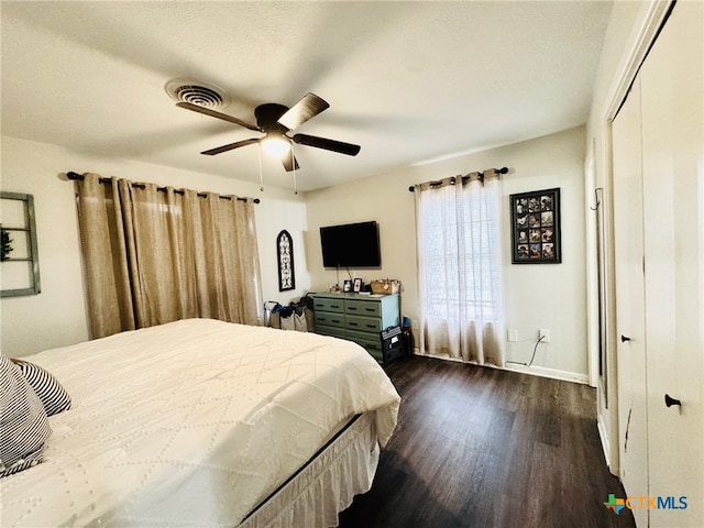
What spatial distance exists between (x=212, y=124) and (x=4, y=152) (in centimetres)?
157

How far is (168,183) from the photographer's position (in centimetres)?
293

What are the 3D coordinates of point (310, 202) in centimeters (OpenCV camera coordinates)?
(-66, -98, 437)

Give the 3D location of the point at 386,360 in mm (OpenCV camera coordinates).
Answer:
(403, 1120, 3160)

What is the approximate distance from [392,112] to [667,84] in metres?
1.52

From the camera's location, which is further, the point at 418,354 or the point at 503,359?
the point at 418,354

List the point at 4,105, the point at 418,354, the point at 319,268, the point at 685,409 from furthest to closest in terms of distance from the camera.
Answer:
the point at 319,268 → the point at 418,354 → the point at 4,105 → the point at 685,409

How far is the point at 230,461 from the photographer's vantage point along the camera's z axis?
0.88 metres

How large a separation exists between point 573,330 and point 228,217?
152 inches

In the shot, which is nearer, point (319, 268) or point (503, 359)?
point (503, 359)

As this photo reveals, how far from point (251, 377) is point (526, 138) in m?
3.10

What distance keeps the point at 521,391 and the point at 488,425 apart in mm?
696

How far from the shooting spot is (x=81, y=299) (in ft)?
7.84

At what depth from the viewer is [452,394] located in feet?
8.13

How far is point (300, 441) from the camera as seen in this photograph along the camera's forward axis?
1.11 meters

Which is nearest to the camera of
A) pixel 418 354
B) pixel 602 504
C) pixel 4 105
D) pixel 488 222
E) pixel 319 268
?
pixel 602 504

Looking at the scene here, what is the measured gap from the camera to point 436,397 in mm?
2441

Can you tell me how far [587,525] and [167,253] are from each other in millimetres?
3624

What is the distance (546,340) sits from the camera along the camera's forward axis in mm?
2693

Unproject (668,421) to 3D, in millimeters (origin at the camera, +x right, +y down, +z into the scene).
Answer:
(973, 486, 835)

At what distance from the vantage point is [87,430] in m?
0.94

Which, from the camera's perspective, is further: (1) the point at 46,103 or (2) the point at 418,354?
(2) the point at 418,354

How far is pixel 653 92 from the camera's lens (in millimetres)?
867
